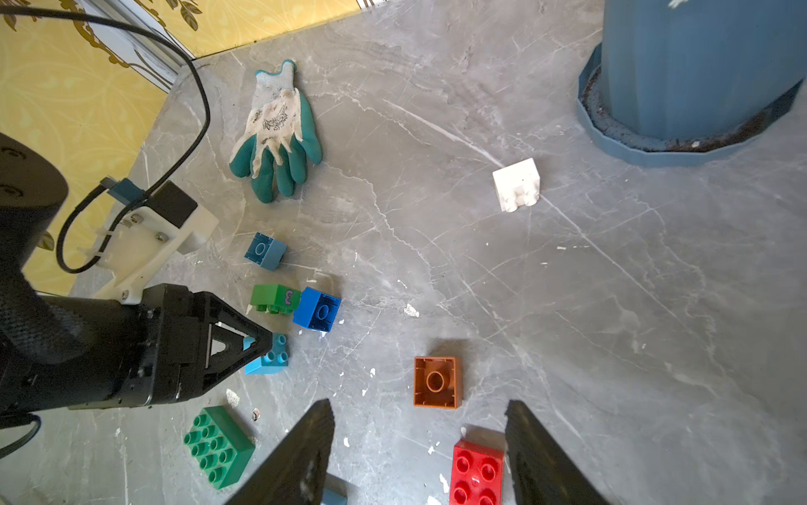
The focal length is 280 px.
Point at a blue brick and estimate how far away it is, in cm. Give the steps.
Location: (315, 312)
Opposite edges: (299, 304), (335, 317)
Size in pixels = √((335 − 299)² + (317 − 304)²) = 38 px
Real size ≈ 3.7 cm
Depth = focal length × real size ÷ size in pixels = 280 × 3.7 ÷ 38 = 27.3 cm
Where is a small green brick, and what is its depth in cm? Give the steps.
Location: (220, 446)
Opposite edges: (195, 418), (241, 475)
Size in pixels = √((241 − 195)² + (475 − 418)²) = 73 px
Real size ≈ 6.9 cm
Depth = focal length × real size ÷ size in pixels = 280 × 6.9 ÷ 73 = 26.5 cm
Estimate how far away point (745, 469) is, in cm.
15.7
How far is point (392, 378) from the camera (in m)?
0.241
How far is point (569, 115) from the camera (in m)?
0.264
